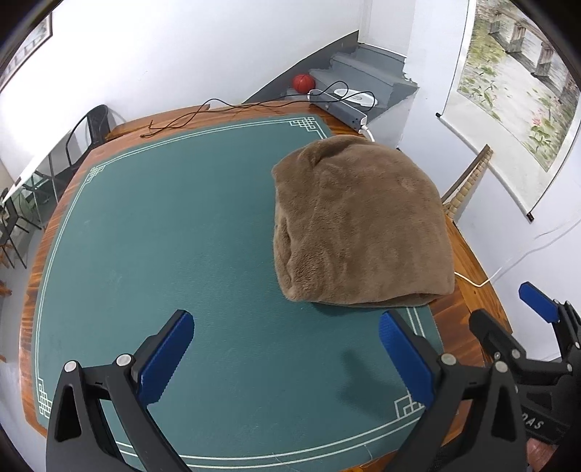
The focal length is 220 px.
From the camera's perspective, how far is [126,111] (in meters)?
1.367

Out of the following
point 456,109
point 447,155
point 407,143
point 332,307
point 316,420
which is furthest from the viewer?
point 407,143

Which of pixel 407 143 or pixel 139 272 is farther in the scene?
pixel 407 143

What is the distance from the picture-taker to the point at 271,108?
0.651m

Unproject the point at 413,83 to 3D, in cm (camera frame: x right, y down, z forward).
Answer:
(89.1, -114.7, 107.0)

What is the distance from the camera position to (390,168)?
28.4 cm

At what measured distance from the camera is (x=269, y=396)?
221mm

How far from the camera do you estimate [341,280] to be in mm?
237

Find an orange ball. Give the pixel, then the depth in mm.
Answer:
[303, 82], 1589 mm

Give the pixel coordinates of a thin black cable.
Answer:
(216, 110)

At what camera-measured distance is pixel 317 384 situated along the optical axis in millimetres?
233

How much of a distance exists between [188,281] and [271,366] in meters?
0.165

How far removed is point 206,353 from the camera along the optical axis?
0.246 m

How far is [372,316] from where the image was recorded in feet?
0.915

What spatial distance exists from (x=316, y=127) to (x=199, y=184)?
36.0 centimetres

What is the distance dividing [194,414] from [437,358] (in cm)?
27.3

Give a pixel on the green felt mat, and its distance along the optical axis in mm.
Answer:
[174, 232], 345 mm

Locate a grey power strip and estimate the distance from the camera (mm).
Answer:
(338, 105), 583 mm

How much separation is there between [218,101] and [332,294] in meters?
2.096

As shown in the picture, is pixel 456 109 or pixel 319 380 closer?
pixel 319 380

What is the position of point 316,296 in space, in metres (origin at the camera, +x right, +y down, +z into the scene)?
(0.032, 0.054, 0.235)
